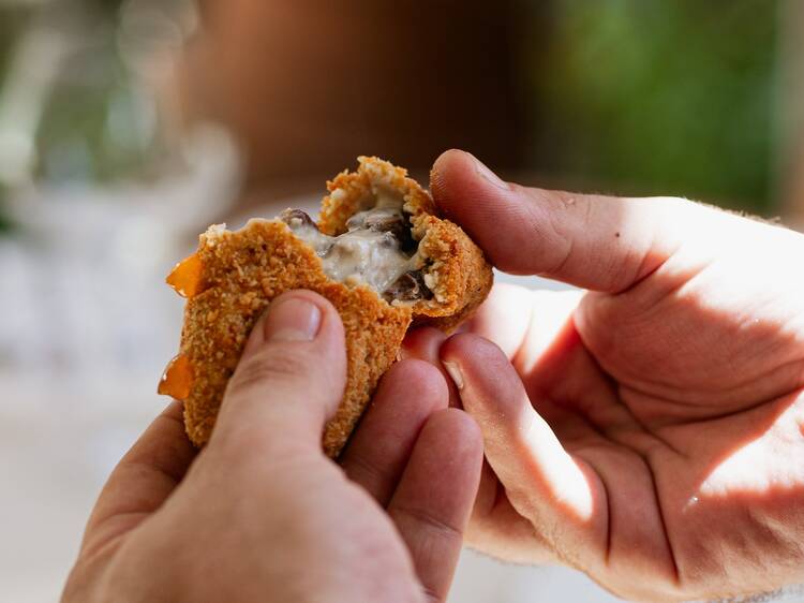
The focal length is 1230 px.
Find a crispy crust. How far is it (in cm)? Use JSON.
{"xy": [300, 267], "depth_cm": 25.8}
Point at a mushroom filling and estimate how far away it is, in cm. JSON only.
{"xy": [368, 252], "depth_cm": 27.2}
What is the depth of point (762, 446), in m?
0.30
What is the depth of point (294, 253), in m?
0.26
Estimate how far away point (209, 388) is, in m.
0.25
